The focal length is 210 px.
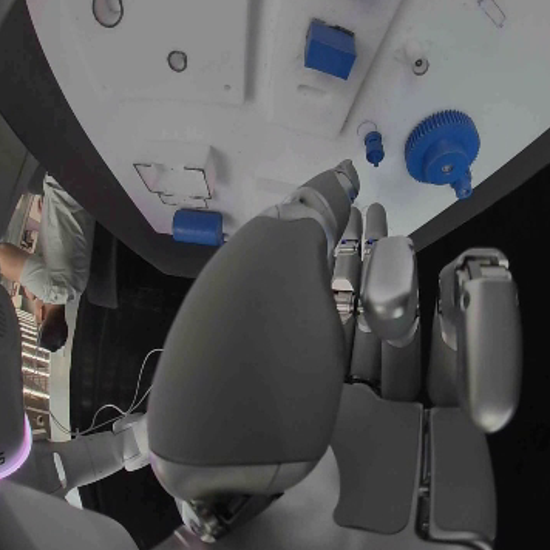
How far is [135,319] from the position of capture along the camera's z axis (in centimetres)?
138.6

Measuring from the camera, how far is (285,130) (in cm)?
13.9

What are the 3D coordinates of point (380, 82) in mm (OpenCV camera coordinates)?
(60, -93, 95)

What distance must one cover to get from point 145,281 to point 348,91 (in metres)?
1.698

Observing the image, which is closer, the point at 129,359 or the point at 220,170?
the point at 220,170

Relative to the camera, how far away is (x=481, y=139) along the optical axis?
10.3 centimetres

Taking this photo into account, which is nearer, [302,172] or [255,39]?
[255,39]

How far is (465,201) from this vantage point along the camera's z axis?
183 mm

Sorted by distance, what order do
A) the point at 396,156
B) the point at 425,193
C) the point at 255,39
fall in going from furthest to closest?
the point at 425,193
the point at 396,156
the point at 255,39

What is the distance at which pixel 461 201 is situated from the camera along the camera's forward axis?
0.609 ft

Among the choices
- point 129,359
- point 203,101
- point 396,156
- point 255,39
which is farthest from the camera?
point 129,359

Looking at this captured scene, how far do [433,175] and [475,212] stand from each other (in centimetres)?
16.5

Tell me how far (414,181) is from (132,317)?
5.660 ft

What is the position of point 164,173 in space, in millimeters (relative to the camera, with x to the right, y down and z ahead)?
(-98, -68, 164)

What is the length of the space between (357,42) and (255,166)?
4.55 inches

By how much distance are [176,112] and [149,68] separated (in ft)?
0.125

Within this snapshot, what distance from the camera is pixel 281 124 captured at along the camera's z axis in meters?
0.129

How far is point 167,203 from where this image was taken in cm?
22.2

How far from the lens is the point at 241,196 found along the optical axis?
0.215 meters

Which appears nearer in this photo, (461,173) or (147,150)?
(461,173)

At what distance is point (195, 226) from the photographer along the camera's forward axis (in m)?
0.241

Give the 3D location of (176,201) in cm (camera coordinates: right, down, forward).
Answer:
(-11.1, -6.3, 22.0)

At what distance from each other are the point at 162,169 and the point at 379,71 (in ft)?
0.557
